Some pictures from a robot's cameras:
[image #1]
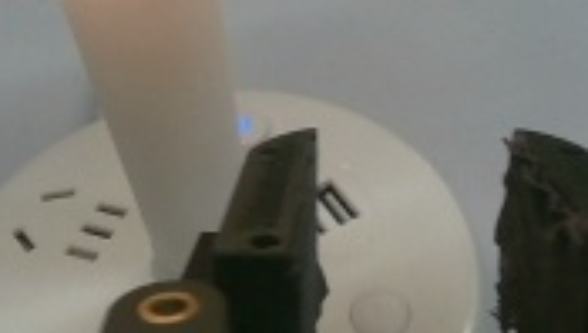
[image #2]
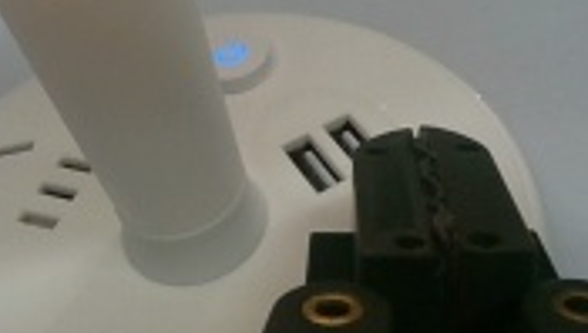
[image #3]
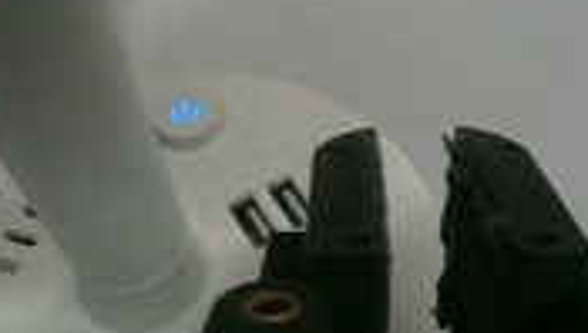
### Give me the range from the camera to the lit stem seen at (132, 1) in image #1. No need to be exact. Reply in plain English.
The lit stem seen at (132, 1) in image #1 sits about 102 millimeters away.

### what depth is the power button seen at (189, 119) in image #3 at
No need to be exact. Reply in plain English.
Maybe 163 millimeters.

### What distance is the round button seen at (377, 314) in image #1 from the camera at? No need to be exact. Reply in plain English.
I'd estimate 149 millimeters.

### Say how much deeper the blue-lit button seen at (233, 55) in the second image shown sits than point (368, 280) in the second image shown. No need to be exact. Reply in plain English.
About 70 millimeters.

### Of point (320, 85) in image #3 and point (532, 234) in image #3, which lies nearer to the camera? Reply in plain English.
It looks like point (532, 234) in image #3 is nearer.

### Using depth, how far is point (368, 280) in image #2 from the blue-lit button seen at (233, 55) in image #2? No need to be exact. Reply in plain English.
Roughly 81 millimeters in a straight line.

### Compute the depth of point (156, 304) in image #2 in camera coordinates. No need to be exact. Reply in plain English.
Its depth is about 117 millimeters.

